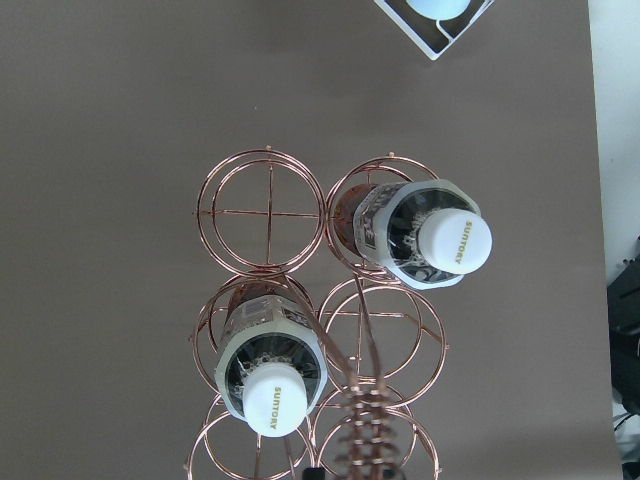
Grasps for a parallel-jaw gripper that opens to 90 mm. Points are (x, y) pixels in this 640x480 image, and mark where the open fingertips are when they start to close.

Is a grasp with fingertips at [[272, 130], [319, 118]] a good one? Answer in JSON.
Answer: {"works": false, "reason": "misses"}

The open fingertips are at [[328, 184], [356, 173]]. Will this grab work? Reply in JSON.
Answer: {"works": false, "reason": "misses"}

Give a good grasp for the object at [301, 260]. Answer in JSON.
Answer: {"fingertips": [[305, 200], [332, 192]]}

